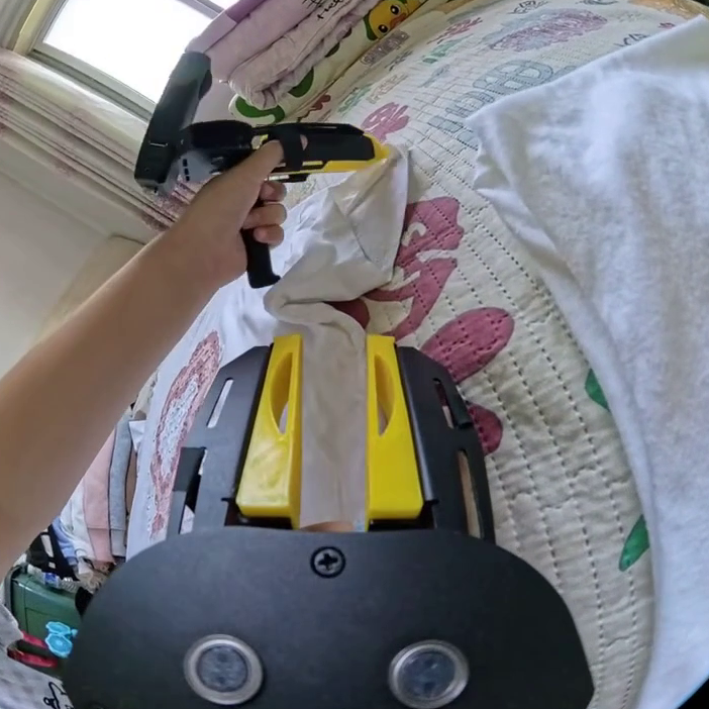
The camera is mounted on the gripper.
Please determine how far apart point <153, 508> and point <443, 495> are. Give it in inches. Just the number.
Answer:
20.7
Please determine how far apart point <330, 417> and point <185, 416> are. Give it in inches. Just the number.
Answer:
11.6
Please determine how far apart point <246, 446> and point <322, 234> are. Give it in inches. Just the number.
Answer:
10.9
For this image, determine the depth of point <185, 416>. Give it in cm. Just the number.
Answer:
38.0
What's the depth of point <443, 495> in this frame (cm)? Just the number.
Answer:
6.4
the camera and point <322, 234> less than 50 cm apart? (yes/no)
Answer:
yes
